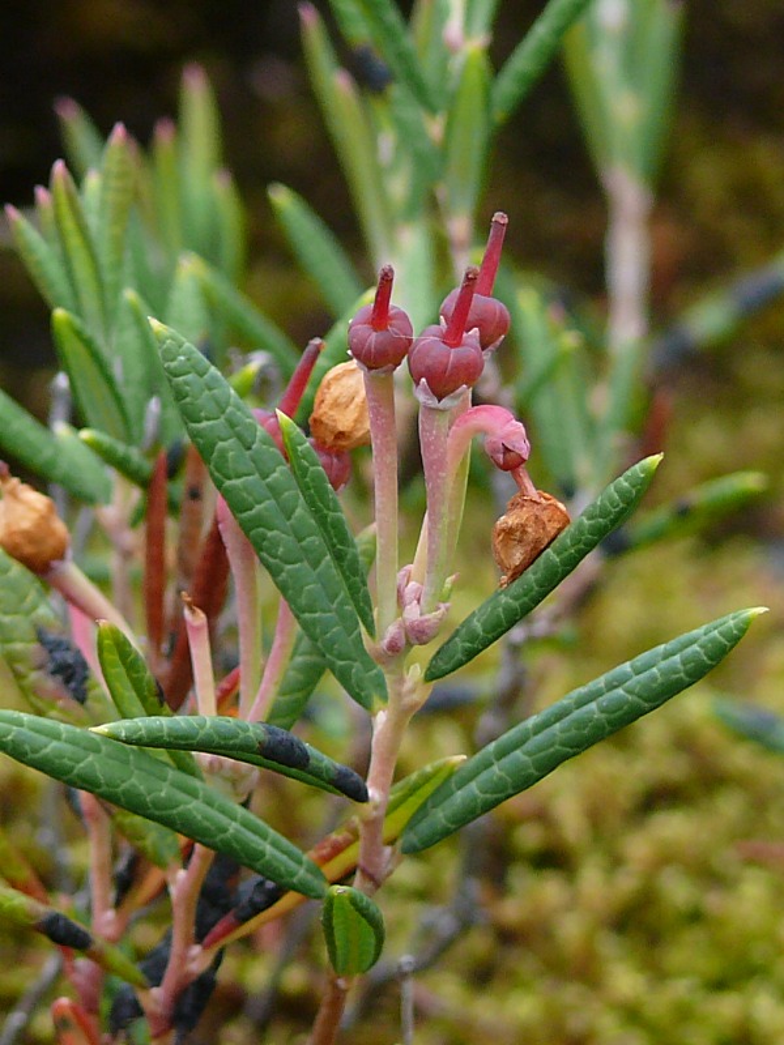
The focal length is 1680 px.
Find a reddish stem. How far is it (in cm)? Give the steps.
Pixel: (154, 558)
Edges: (154, 670), (162, 451)
Apparent size = √((162 - 154)² + (670 - 451)²) = 219 px
True size ≈ 1.8 cm
Distance = focal length · true size / apparent size = 1680 · 1.8 / 219 = 13.8 cm
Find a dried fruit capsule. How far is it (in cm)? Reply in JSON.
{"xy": [448, 350], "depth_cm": 10.8}
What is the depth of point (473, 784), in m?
0.121
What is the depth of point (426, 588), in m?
0.116
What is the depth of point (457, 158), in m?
0.172
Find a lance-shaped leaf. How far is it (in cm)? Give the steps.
Pixel: (272, 512)
Edges: (160, 324), (376, 700)
Apparent size = √((376 - 160)² + (700 - 324)²) = 434 px
True size ≈ 3.0 cm
Distance = focal length · true size / apparent size = 1680 · 3.0 / 434 = 11.6 cm
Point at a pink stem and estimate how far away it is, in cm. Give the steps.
Pixel: (384, 491)
Edges: (376, 371), (382, 638)
Apparent size = √((382 - 376)² + (638 - 371)²) = 267 px
True size ≈ 1.8 cm
Distance = focal length · true size / apparent size = 1680 · 1.8 / 267 = 11.3 cm
